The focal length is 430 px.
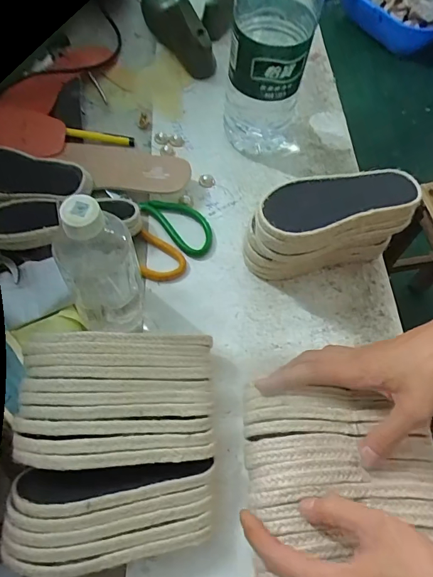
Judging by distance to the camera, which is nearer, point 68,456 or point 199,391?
point 68,456

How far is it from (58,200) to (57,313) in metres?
0.141

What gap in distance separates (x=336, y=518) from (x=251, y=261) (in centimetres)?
27.0

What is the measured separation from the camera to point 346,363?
37.4cm

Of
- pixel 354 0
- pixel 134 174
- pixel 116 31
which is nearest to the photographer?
pixel 134 174

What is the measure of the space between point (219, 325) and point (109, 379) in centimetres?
14.9

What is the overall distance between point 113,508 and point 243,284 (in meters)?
0.265

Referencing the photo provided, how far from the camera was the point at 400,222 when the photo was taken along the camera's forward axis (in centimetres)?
45.2

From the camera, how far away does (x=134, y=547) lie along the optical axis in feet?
1.115

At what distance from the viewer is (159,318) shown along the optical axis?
0.483 m

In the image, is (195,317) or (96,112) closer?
(195,317)

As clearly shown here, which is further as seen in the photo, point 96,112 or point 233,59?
point 96,112

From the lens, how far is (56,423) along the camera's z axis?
1.145ft

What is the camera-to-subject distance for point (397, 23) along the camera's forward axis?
1.504m

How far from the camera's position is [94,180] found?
543 millimetres

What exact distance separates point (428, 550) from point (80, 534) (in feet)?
0.801

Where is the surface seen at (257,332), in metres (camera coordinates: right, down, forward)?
(0.045, 0.049, 0.478)

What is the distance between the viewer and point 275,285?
0.503 m

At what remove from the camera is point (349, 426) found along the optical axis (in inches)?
14.95

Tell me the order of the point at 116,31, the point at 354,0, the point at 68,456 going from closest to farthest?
the point at 68,456, the point at 116,31, the point at 354,0

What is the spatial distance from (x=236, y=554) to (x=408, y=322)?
3.493ft

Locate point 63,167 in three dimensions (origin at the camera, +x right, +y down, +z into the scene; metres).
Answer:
(-0.188, -0.148, 0.533)

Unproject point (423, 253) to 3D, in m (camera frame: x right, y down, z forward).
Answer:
(0.505, -0.086, 1.058)
